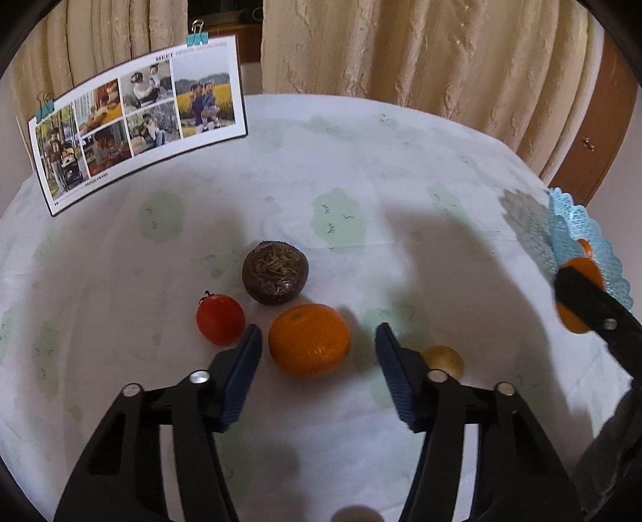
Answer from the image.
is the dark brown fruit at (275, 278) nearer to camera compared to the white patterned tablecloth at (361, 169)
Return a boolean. true
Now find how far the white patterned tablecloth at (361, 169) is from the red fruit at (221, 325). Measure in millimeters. Roughly 206 millimeters in a straight line.
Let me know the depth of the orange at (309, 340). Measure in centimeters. 10.3 centimeters from the camera.
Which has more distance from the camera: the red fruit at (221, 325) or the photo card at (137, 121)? It would be the photo card.
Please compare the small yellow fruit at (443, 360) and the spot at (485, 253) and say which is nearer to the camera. I'd say the small yellow fruit at (443, 360).
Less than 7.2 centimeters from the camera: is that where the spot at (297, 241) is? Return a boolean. false
